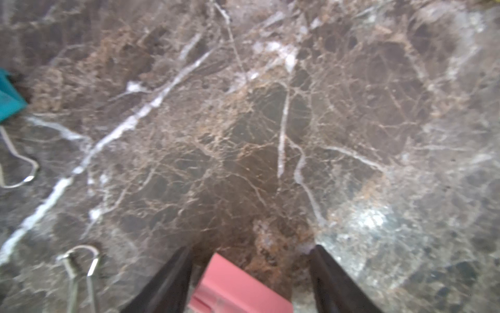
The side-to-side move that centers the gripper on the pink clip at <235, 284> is 0.7 centimeters to the left.
